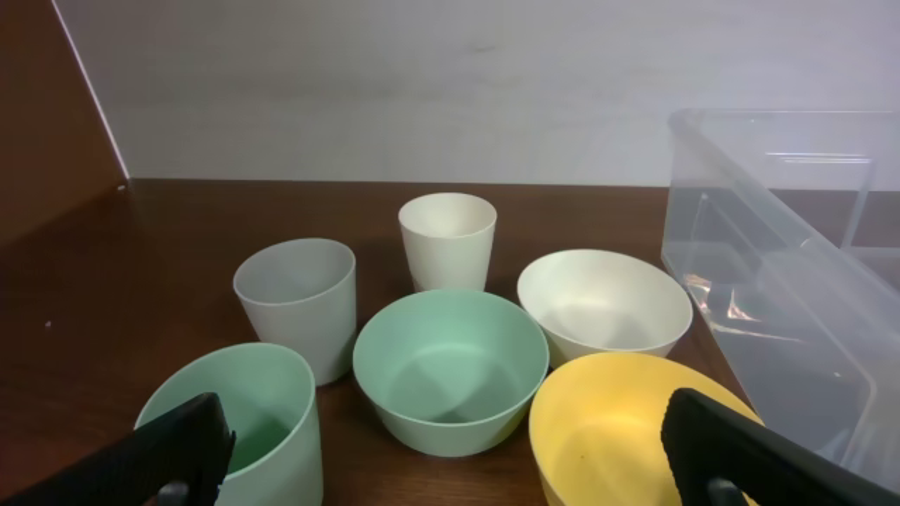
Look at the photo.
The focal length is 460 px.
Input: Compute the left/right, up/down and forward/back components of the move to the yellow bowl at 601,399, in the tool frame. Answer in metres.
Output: right: 0.092, down: 0.130, forward: 0.140
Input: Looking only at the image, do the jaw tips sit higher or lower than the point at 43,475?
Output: Higher.
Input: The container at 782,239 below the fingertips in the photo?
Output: No.
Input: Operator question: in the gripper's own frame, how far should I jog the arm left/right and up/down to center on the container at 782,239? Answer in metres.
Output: right: 0.170, down: 0.023
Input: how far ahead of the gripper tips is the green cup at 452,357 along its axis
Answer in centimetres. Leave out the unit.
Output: 19.4
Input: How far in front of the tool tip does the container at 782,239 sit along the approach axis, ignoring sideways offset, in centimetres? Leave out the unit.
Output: 14.1
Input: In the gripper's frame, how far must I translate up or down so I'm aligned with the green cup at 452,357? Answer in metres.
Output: down: 0.141
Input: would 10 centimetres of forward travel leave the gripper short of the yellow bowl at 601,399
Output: Yes.
